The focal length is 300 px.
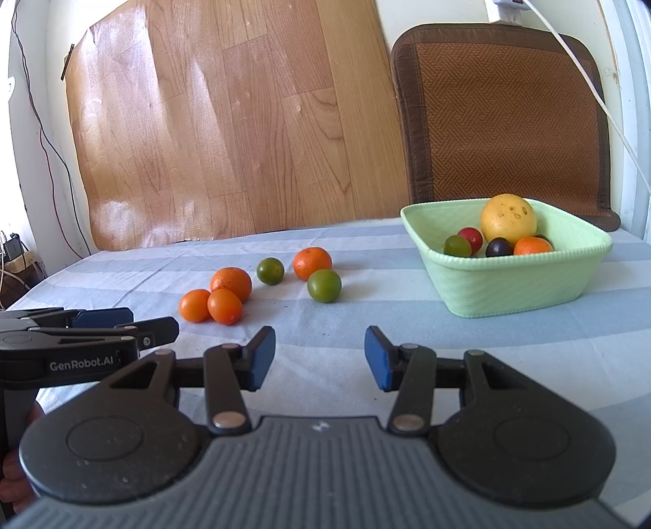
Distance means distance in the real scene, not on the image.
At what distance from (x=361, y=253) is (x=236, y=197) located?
0.916ft

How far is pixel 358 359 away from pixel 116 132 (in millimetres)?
677

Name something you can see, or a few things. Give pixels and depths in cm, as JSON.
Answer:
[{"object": "green basket", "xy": [509, 285], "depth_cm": 17.3}]

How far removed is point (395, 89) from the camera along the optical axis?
38.6 centimetres

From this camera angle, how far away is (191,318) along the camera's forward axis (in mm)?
251

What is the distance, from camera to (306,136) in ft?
1.49

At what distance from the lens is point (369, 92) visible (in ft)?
1.31

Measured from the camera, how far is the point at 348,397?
0.16 meters

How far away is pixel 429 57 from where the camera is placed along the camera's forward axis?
0.33m

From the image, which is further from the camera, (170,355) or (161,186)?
(161,186)

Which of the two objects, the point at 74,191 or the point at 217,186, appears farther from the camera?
the point at 74,191

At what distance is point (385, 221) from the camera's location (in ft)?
1.55

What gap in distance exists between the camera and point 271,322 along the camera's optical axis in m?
0.24

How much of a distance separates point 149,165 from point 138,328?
0.52 m

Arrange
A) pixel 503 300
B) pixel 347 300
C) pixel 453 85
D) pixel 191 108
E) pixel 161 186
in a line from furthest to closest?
pixel 161 186, pixel 191 108, pixel 453 85, pixel 347 300, pixel 503 300

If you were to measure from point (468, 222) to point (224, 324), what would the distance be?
0.903ft

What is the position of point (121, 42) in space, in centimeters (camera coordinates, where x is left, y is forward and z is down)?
(41.8, 41.4, -46.6)

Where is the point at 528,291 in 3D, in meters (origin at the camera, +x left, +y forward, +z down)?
(-0.149, 0.176, 0.021)
